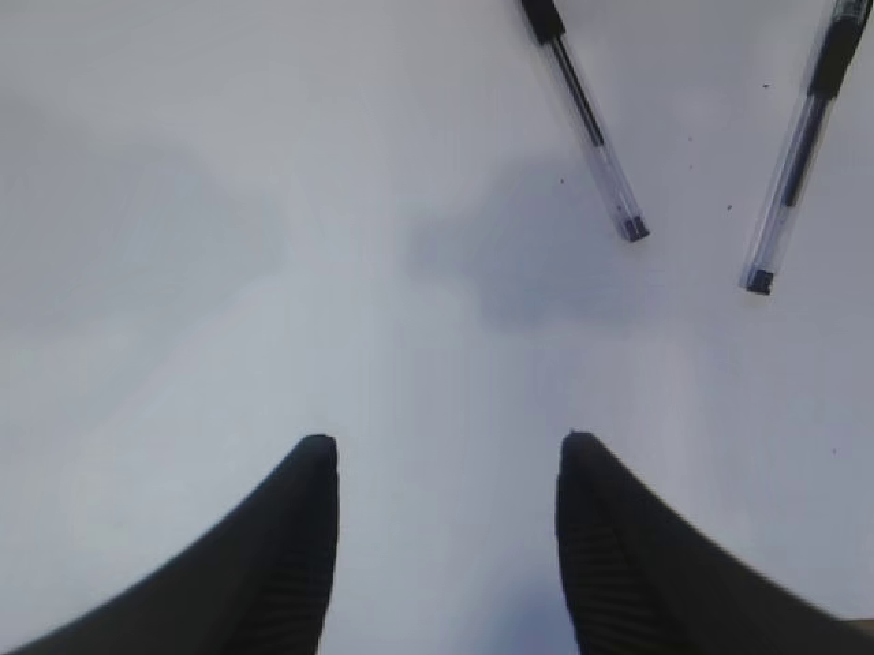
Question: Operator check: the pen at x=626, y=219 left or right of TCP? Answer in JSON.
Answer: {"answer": "right"}

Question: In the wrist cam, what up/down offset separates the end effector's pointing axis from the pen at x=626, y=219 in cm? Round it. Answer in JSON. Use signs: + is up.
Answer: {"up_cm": 1}

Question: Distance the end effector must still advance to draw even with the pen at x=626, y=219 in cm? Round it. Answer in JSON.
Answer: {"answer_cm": 16}

